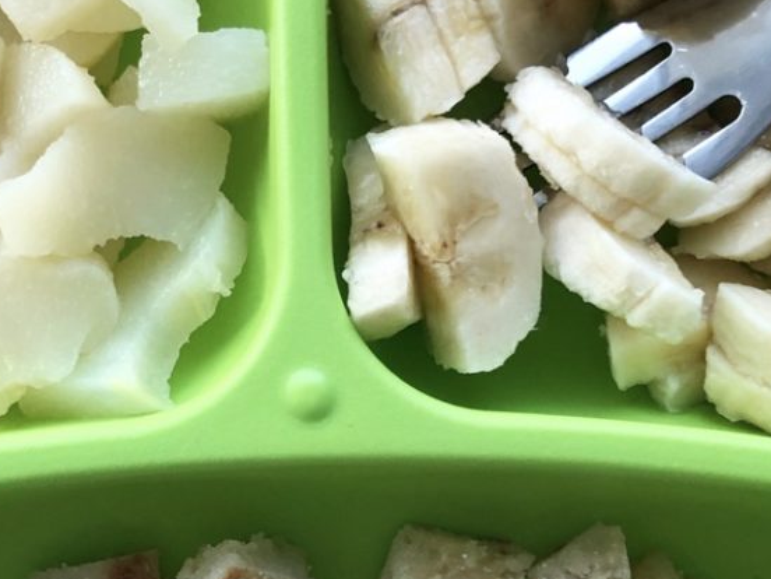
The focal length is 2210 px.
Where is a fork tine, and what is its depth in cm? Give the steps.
Pixel: (609, 53)
Edges: (564, 73), (655, 34)
Size in pixels = sqrt((655 - 564)**2 + (73 - 34)**2) = 99 px
Real size ~ 1.3 cm
Depth = focal length * real size / size in pixels = 2210 * 1.3 / 99 = 29.0 cm
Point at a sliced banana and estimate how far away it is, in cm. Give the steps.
Pixel: (464, 235)
Edges: (433, 120), (499, 364)
Size in pixels = sqrt((499 - 433)**2 + (364 - 120)**2) = 253 px
Real size ~ 3.1 cm
Depth = focal length * real size / size in pixels = 2210 * 3.1 / 253 = 27.1 cm
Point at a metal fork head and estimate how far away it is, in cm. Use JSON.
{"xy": [720, 55], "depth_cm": 27.8}
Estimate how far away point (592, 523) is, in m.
0.29
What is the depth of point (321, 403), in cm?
27.1
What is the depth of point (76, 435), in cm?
27.0
